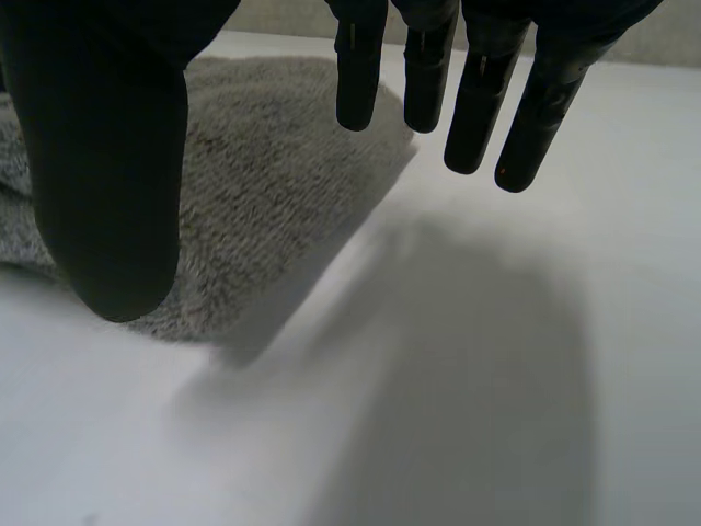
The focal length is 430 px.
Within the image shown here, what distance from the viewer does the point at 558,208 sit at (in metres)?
0.231

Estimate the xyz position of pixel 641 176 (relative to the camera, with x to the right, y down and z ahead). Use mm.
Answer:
(180, -50, 261)

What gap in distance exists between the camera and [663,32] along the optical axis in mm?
552

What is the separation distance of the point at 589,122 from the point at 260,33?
0.678 m

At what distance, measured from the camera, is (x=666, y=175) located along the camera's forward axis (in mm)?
263

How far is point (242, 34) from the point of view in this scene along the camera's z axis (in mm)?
811

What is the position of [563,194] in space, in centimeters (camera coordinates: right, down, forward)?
(12.3, -3.7, 24.4)

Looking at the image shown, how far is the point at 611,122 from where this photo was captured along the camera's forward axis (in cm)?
34.9

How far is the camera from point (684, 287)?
179 mm

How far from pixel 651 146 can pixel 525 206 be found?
0.146 m

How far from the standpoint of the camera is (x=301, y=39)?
0.750 meters

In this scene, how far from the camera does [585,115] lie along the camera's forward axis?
1.195ft

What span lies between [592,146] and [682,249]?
5.09 inches

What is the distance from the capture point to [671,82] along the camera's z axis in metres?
0.475

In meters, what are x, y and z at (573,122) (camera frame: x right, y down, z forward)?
(0.185, -0.112, 0.349)
